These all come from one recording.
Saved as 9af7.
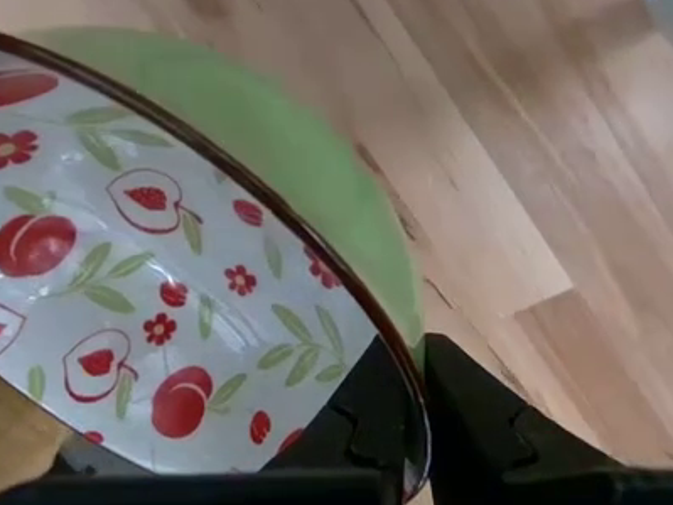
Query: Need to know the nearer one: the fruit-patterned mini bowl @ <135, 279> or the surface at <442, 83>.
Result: fruit-patterned mini bowl @ <135, 279>
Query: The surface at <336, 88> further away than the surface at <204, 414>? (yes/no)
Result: Yes.
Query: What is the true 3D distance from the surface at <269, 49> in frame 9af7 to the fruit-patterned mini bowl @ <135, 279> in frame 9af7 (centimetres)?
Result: 14.0
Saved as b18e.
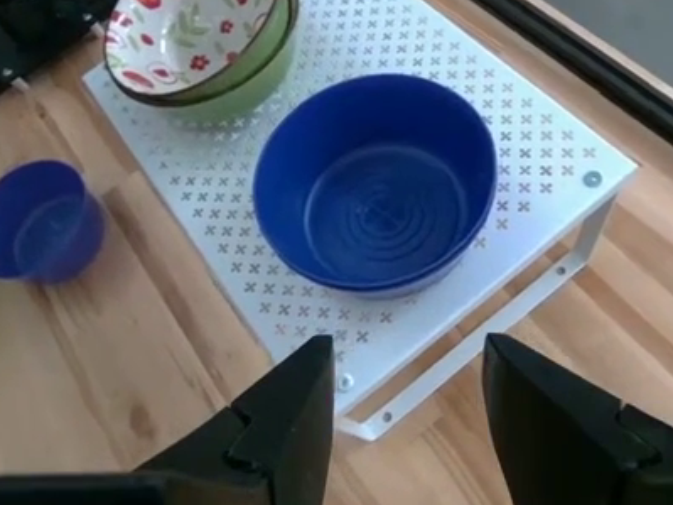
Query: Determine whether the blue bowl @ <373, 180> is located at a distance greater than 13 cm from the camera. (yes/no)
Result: Yes.
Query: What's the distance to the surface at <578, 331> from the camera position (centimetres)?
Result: 38.7
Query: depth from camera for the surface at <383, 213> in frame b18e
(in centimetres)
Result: 29.9
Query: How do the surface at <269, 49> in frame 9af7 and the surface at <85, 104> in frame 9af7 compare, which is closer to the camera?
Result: surface at <85, 104> in frame 9af7
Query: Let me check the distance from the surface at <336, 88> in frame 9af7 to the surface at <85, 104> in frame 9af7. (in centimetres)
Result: 14.4
